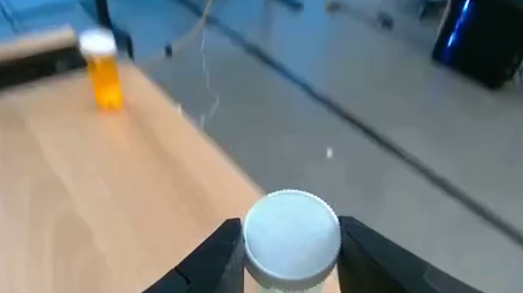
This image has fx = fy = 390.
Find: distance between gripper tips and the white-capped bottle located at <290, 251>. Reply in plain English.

The gap from the gripper tips to the white-capped bottle located at <290, 251> is around 0.012 metres.

